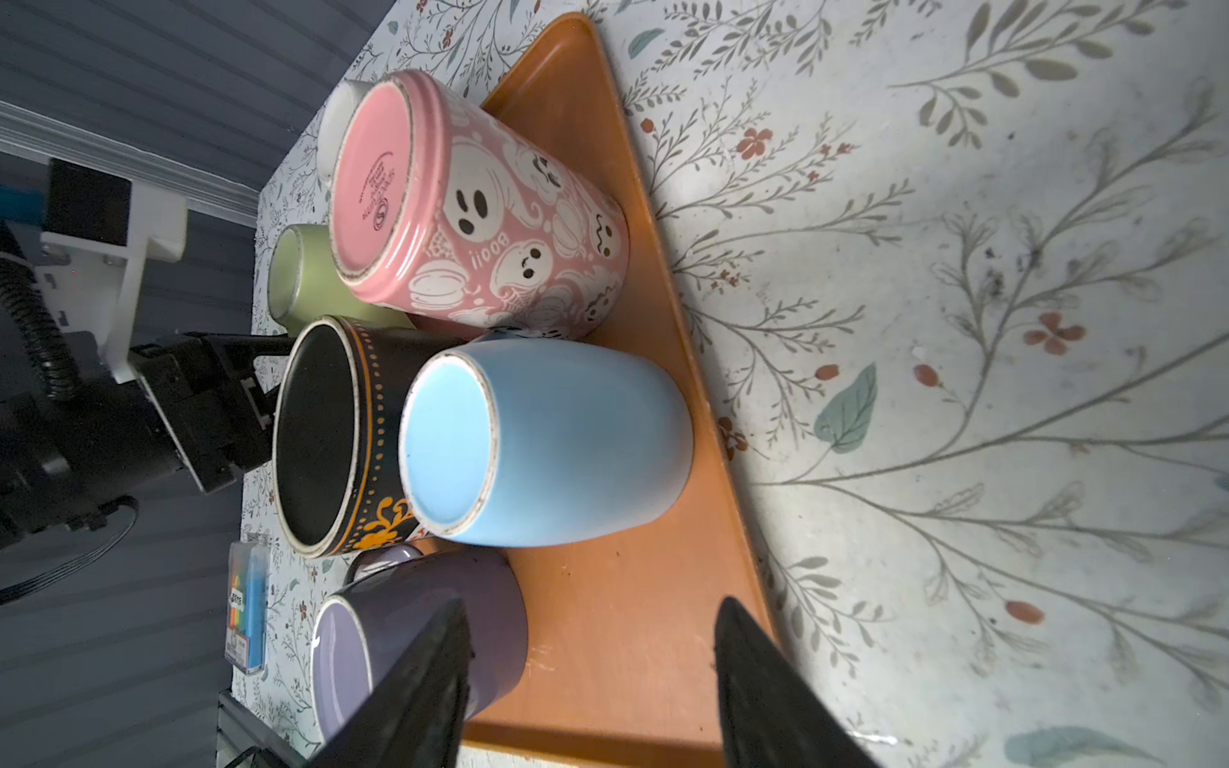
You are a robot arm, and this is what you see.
Of the statements the pink mug located at <475, 235> is nearer or the light green mug located at <309, 292> is nearer, regarding closeness to the lens, which one is an error?
[a] the pink mug is nearer
[b] the light green mug is nearer
Answer: [b] the light green mug is nearer
After mirroring the image left-to-right, would the light blue mug located at <544, 443> sit to the left or right of the light green mug located at <309, 292>?
[a] left
[b] right
Answer: [a] left
Looking from the camera, on which side of the light blue mug located at <544, 443> would you find the light green mug located at <309, 292>, left or right?
[a] right
[b] left
Answer: [b] left
With image rows numbered from the top starting at zero, is the row number of the light blue mug located at <544, 443> larger than that of the light green mug located at <309, 292>?
[a] no
[b] yes
Answer: [b] yes
